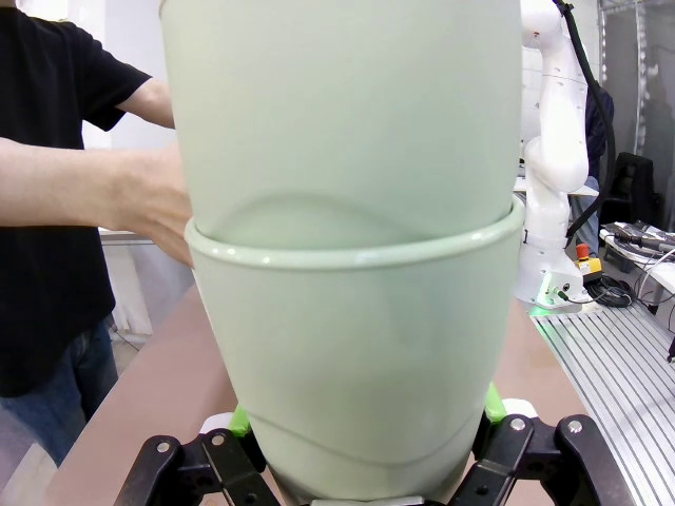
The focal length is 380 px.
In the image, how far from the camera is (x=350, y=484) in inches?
3.21

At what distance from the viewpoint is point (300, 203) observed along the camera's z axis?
0.188 ft

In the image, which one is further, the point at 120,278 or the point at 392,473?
the point at 120,278

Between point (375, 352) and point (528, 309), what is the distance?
91.5 cm

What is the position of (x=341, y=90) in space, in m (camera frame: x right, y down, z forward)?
(0.000, -0.023, 0.049)

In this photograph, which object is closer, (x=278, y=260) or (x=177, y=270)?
(x=278, y=260)

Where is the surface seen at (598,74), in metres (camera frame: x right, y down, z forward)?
(2.903, -2.075, 3.216)

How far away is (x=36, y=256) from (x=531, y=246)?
101.0cm

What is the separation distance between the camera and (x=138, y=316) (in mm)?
2007

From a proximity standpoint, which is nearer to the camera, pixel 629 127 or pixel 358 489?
pixel 358 489

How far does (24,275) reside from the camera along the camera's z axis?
44.9 centimetres

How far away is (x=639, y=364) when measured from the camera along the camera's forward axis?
0.61 m

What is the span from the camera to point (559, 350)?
2.291 ft

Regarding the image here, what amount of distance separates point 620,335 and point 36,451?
2.20 metres

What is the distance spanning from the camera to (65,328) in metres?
0.54

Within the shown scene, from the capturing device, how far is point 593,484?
0.197 ft

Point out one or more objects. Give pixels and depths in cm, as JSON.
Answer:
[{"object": "bottom cup", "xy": [348, 359], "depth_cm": 6.5}]

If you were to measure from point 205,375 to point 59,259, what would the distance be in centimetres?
33.8
